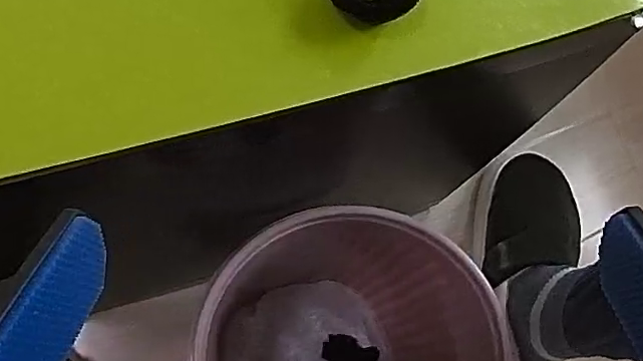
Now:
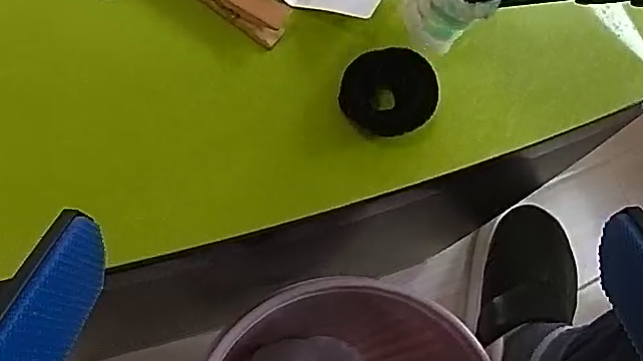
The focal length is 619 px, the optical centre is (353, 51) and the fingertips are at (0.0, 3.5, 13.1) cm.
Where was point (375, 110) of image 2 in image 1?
[364, 0]
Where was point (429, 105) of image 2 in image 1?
out of view
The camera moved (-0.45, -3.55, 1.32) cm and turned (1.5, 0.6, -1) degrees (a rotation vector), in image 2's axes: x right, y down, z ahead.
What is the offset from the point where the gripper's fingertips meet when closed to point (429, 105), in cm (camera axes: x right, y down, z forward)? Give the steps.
In image 1: out of view, so can't triangulate
Depth by eye ≈ 24.3 cm
Right of the camera = (x − centre x) × depth ÷ focal length = (429 − 353) × 24.3 ÷ 619 = 3.0 cm
Down from the camera = (y − centre y) × depth ÷ focal length = (105 − 51) × 24.3 ÷ 619 = 2.1 cm
Offset = (right, down, depth) − fingertips = (3.0, 2.1, 24.3) − (0.0, 3.5, 13.1) = (3.0, -1.4, 11.2) cm
Is that point where the fingertips would close? no
